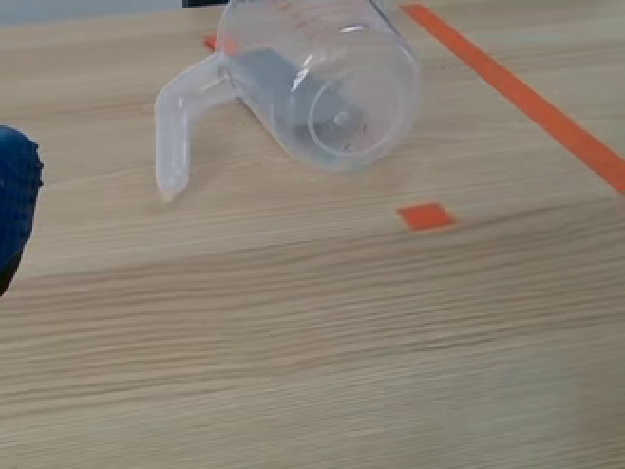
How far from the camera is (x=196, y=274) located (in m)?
0.303

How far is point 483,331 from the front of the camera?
0.270 m

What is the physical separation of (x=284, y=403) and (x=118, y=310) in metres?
0.080

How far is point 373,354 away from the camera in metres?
0.261

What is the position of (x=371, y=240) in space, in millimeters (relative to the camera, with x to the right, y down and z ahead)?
(25, 2, 321)

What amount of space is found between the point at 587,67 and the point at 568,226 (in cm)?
20.4

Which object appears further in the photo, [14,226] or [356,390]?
[356,390]

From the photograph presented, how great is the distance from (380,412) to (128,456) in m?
0.077

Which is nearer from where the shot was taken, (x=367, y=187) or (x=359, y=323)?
(x=359, y=323)

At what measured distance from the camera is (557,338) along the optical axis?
26.5cm

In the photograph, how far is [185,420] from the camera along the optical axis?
23.5cm

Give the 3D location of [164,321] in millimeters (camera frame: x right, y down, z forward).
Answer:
(-55, 32, 277)

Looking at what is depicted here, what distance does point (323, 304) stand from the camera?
0.284 meters

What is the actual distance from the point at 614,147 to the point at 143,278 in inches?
9.71

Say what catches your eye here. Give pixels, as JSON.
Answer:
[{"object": "beaker", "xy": [318, 67]}]

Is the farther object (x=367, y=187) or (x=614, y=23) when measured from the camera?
(x=614, y=23)

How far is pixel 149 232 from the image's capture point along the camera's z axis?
33.1 cm

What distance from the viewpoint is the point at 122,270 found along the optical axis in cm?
30.5
